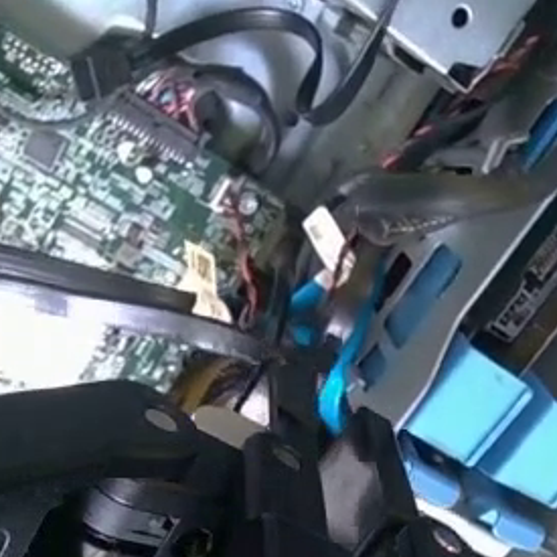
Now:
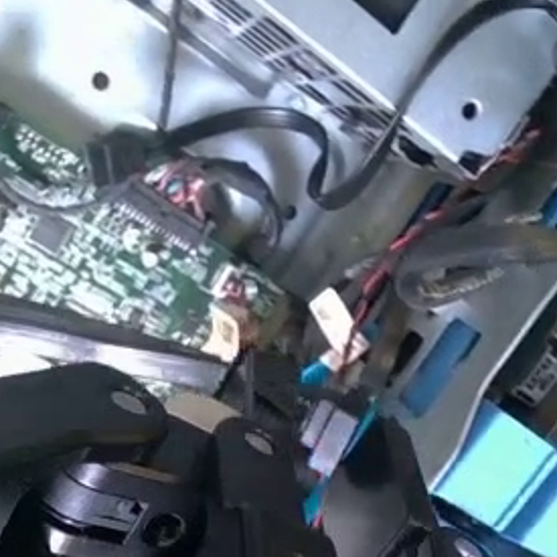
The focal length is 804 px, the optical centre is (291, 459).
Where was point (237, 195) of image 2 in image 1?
[233, 103]
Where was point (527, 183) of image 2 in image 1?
[524, 95]
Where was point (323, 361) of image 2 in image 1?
[316, 280]
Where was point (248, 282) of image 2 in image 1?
[247, 195]
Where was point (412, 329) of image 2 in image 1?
[402, 250]
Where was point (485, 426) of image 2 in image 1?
[455, 364]
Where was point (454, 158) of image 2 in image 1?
[444, 71]
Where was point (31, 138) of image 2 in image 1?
[18, 47]
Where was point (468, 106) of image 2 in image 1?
[458, 12]
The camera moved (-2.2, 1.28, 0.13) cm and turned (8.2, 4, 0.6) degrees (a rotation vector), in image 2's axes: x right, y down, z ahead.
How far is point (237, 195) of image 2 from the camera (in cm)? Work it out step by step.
In image 1: (233, 103)
Lens distortion: small
Corrected for the turn = (233, 103) rotated by (-8.2, -4, -0.6) degrees = (177, 232)
Shift in x = 177 − 237 = -60 px
Pixels from centre = 177 − 291 = -114 px
Depth = (focal length × move right − pixels from centre × move ahead) ÷ shift = (804 × (-2.2) − (-114) × 0.13) ÷ (-60) = (-1768.8 − (-14.82)) ÷ (-60) = -1753.98 ÷ (-60) = 29.2 cm
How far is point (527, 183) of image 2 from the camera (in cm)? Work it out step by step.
In image 1: (524, 95)
Lens distortion: small
Corrected for the turn = (524, 95) rotated by (-8.2, -4, -0.6) degrees = (451, 229)
Shift in x = 451 − 527 = -76 px
Pixels from centre = 451 − 291 = 160 px
Depth = (focal length × move right − pixels from centre × move ahead) ÷ shift = (804 × (-2.2) − 160 × 0.13) ÷ (-76) = (-1768.8 − 20.8) ÷ (-76) = -1789.6 ÷ (-76) = 23.5 cm
